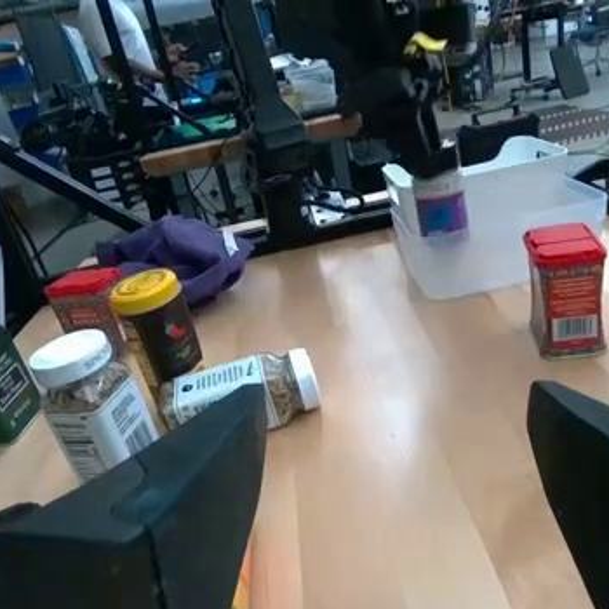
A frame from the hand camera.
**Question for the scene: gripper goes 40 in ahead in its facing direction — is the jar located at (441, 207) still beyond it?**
no

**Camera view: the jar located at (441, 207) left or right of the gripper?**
right

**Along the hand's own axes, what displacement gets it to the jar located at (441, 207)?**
right: 2.9 in, down: 1.4 in, forward: 15.9 in

